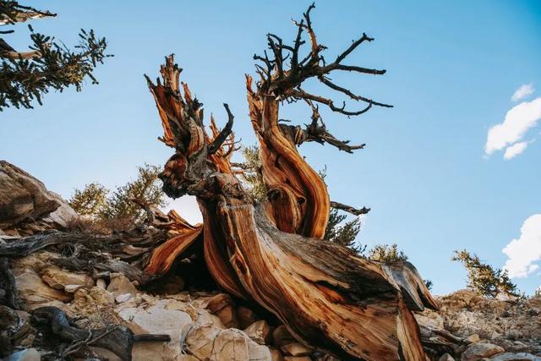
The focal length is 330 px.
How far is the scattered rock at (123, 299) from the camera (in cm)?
251.6
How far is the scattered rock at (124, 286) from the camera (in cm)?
278.3
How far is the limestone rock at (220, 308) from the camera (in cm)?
280.1
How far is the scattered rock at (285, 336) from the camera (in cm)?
258.0
